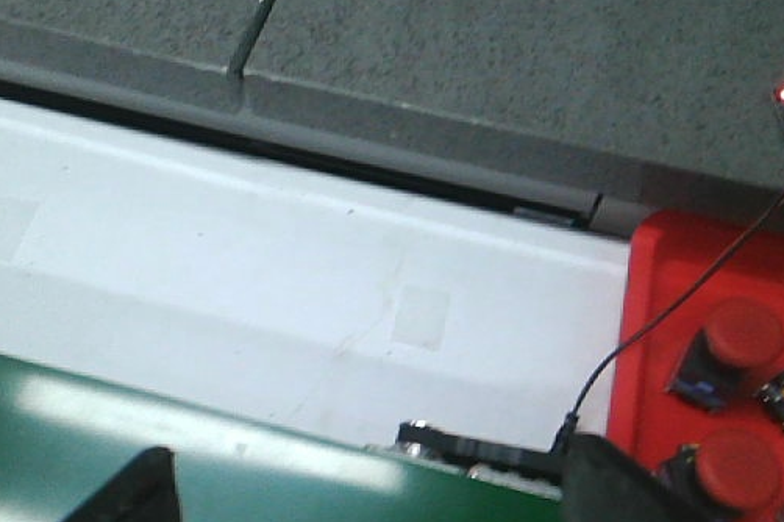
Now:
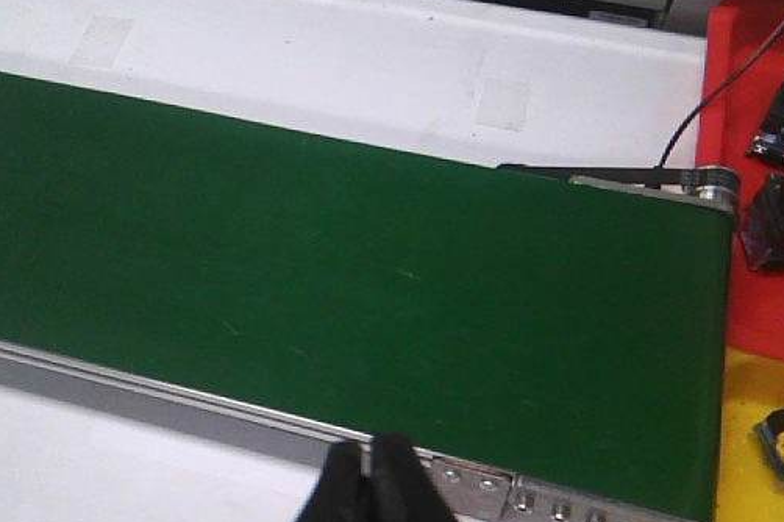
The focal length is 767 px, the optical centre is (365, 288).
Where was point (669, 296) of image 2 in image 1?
out of view
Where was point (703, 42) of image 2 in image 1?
[627, 256]
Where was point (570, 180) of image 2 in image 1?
[471, 472]
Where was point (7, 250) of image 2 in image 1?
out of view
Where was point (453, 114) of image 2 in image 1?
[369, 329]
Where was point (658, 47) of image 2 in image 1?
[582, 254]
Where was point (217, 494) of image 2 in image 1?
out of view
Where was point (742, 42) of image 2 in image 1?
[666, 262]
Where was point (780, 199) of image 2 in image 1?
[689, 482]
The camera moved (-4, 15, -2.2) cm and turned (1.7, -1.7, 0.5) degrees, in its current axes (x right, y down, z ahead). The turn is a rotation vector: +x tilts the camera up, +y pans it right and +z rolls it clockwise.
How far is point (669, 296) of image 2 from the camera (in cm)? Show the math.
Match in image 1: out of view, so can't triangulate
Estimated depth ≈ 34.4 cm
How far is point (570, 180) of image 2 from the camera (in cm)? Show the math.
Match in image 1: (471, 472)
Lens distortion: small
Corrected for the turn = (471, 472) rotated by (-1.7, 1.7, -0.5) degrees = (497, 496)
Parallax in y = 496 - 180 = 316 px
Pixels from centre = 496 - 288 = 208 px
Depth = (focal length * move down - pixels from centre * move ahead) / parallax = (767 * 15 - 208 * (-2.2)) / 316 = (11505 - (-457.6)) / 316 = 11962.6 / 316 = 37.9 cm
